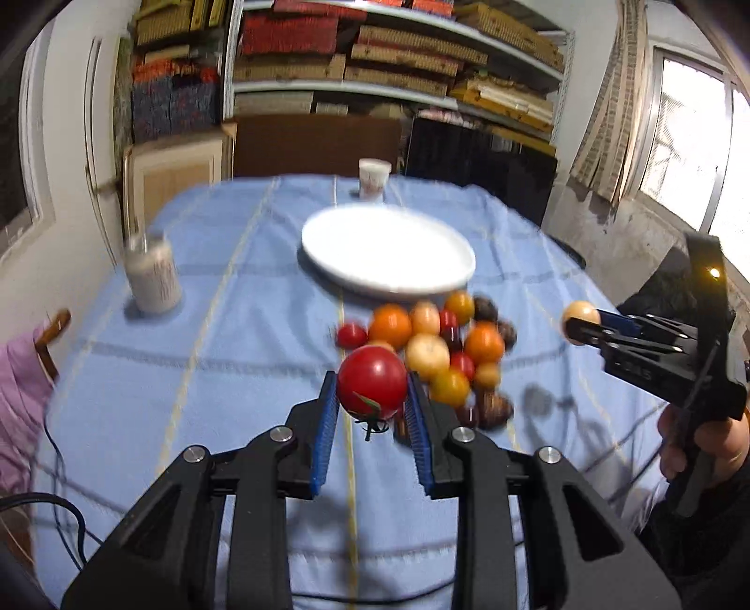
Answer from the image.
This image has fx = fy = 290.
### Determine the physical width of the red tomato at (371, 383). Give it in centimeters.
Approximately 2.7 cm

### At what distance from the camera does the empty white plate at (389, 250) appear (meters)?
Approximately 0.441 m

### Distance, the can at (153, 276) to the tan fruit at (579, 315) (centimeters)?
Approximately 41.3 cm

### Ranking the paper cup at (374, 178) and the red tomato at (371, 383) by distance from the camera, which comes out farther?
The paper cup

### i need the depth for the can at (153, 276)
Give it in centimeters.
Approximately 24.5 cm

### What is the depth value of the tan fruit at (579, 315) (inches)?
Approximately 7.6 in

